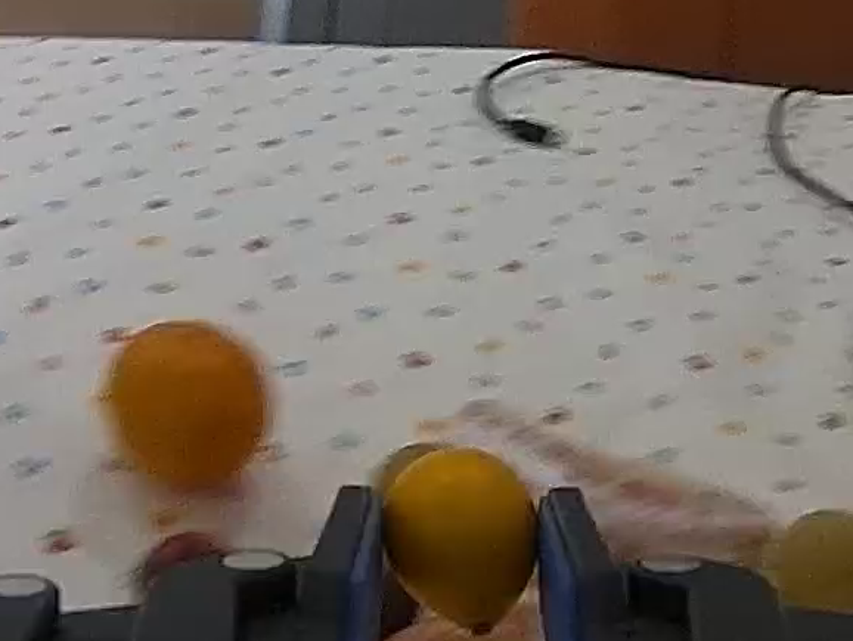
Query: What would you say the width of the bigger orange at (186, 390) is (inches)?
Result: 1.6
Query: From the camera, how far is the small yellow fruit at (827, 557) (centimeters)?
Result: 24.4
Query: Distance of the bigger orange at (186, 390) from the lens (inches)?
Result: 9.7
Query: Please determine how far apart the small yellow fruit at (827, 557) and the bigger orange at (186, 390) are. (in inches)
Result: 6.1
